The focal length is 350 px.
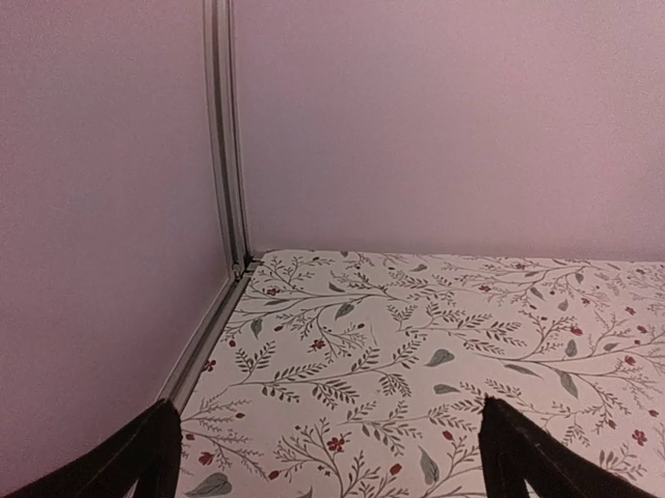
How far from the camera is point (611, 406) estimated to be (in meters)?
0.23

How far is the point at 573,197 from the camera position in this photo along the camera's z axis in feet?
1.46

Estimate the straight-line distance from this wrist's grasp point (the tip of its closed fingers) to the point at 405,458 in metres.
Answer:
0.17

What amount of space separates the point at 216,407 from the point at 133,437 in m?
0.22

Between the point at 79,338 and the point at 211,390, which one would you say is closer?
the point at 79,338

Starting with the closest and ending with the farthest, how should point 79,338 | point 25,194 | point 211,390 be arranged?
point 25,194 < point 79,338 < point 211,390

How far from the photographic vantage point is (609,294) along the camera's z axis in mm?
378

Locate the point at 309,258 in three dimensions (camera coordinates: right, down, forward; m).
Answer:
(-0.028, 0.020, 0.487)

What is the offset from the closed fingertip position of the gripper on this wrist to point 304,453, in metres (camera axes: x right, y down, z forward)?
(-0.018, 0.099, 0.131)

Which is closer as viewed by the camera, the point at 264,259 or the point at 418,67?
the point at 418,67

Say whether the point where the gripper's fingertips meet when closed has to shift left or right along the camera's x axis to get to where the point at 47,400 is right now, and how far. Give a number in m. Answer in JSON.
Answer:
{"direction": "left", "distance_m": 0.186}

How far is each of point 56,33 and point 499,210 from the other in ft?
1.76

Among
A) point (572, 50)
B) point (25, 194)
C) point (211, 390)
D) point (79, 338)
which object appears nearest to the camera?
point (25, 194)

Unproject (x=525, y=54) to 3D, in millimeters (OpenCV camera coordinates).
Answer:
(257, -249, 370)

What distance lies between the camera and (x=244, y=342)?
334mm

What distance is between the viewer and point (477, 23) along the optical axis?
0.36m

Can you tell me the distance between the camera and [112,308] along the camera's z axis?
251mm

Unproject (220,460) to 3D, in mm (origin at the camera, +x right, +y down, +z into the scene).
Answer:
(-79, 157, 216)

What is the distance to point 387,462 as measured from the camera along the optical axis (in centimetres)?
21.7

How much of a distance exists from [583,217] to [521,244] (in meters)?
0.12

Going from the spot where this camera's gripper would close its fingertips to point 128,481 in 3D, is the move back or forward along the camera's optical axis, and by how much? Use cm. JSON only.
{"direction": "back", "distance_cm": 3.3}

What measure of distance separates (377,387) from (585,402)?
7.64 inches

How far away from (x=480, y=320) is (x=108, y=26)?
453 mm

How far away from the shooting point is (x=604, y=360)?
27.7 centimetres

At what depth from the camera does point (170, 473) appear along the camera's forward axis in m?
0.08

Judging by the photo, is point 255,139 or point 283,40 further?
point 255,139

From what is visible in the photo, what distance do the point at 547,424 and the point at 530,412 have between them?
19 mm
